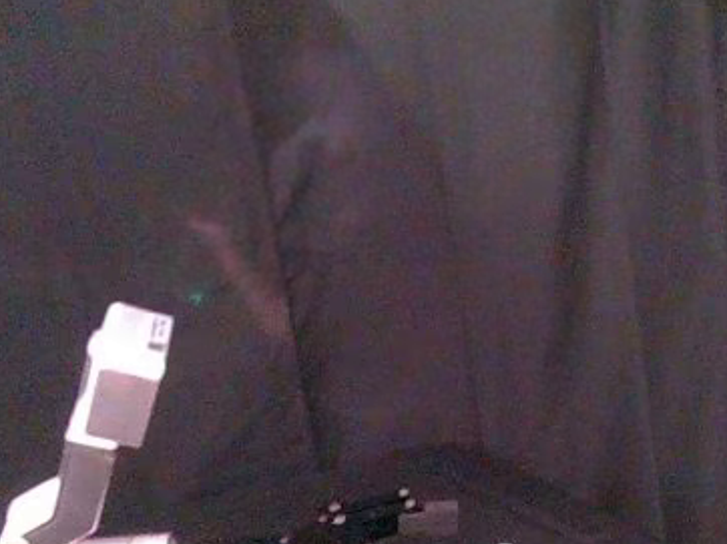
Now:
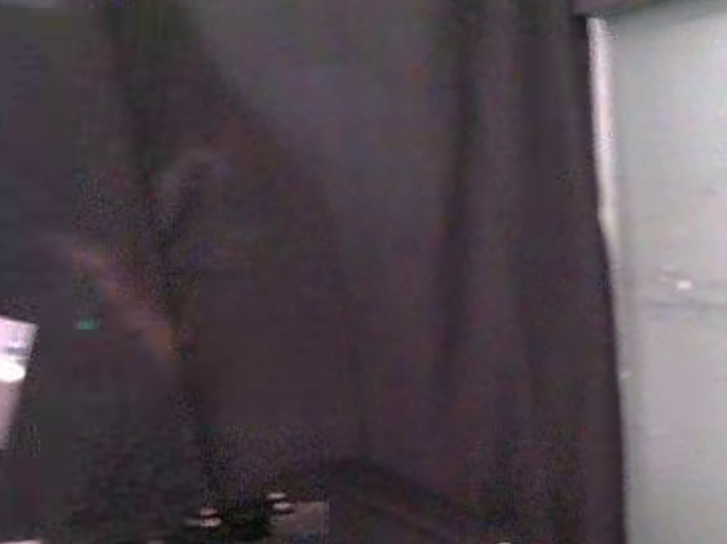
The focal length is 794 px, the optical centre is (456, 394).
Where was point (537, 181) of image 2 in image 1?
[664, 157]
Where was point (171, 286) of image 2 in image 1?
[286, 265]
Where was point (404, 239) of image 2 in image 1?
[521, 218]
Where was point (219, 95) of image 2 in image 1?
[338, 69]
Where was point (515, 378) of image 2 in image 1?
[632, 365]
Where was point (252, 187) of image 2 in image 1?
[367, 164]
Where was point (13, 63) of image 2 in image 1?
[137, 39]
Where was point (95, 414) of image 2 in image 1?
[209, 393]
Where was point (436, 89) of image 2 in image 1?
[560, 59]
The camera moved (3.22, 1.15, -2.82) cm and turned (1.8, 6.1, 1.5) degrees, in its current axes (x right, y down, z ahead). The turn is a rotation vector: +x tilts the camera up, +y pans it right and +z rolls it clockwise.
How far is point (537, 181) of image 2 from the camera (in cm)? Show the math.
Match in image 1: (664, 157)
Lens distortion: small
With the camera's turn undone = (664, 157) rotated by (-1.8, -6.1, -1.5) degrees = (569, 185)
Disparity in x = 569 - 537 = 32 px
Pixels from centre = 569 - 456 = 113 px
Depth = (focal length * move right - pixels from centre * move ahead) / disparity = (794 * 3.22 - 113 * (-2.82)) / 32 = (2556.68 - (-318.66)) / 32 = 2875.34 / 32 = 89.9 cm
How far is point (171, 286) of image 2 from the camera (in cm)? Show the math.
Match in image 1: (286, 265)
Lens distortion: small
With the camera's turn undone = (286, 265) rotated by (-1.8, -6.1, -1.5) degrees = (193, 293)
Disparity in x = 193 - 171 = 22 px
Pixels from centre = 193 - 456 = -263 px
Depth = (focal length * move right - pixels from centre * move ahead) / disparity = (794 * 3.22 - (-263) * (-2.82)) / 22 = (2556.68 - 741.66) / 22 = 1815.02 / 22 = 82.5 cm
